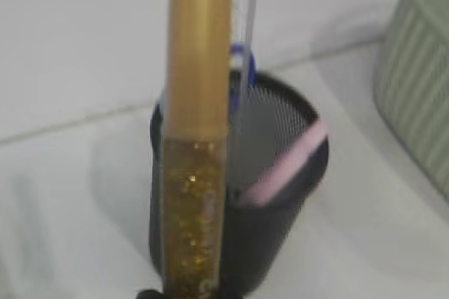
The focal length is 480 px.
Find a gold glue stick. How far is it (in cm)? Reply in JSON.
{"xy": [196, 224], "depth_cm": 9.9}
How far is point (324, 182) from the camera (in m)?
0.365
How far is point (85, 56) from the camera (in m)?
0.419
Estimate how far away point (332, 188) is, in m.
0.363
